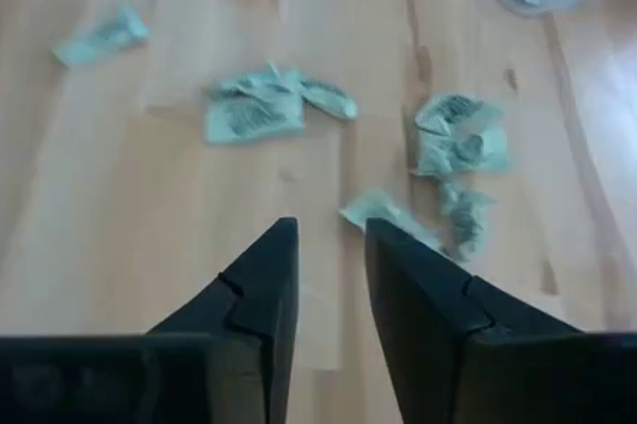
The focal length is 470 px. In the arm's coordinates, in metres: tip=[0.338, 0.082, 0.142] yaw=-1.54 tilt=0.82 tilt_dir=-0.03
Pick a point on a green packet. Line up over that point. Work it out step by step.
Green packet: pixel (120, 32)
Going straight down, the gripper lands at: (297, 326)
Error right in the picture: about -0.118 m
Error up in the picture: about 0.181 m
Picture right, in the arm's axes = (cos(yaw), sin(yaw)) = (cos(-1.54), sin(-1.54)) = (0.031, -1.000)
Picture up, in the arm's axes = (-sin(yaw), cos(yaw)) = (1.000, 0.031)
Move = error right * picture right + error up * picture up = -0.118 * (0.031, -1.000) + 0.181 * (1.000, 0.031) = (0.177, 0.124) m
Goal = tip + move = (0.338, 0.082) + (0.177, 0.124) = (0.515, 0.206) m
Length of the move = sqrt(0.177^2 + 0.124^2) = 0.216 m
Lined up to begin with (within 0.02 m)? 0.216 >= 0.02, so no
